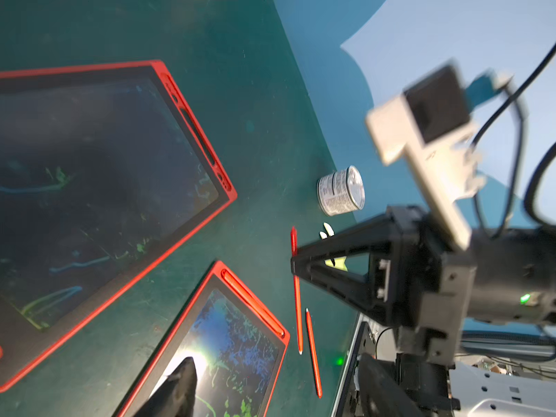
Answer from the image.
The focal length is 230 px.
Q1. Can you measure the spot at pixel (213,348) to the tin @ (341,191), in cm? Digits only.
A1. 29

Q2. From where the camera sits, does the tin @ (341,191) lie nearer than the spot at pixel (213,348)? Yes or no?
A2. No

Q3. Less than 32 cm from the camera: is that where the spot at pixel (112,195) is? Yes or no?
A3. Yes

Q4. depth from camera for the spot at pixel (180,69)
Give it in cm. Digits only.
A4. 25

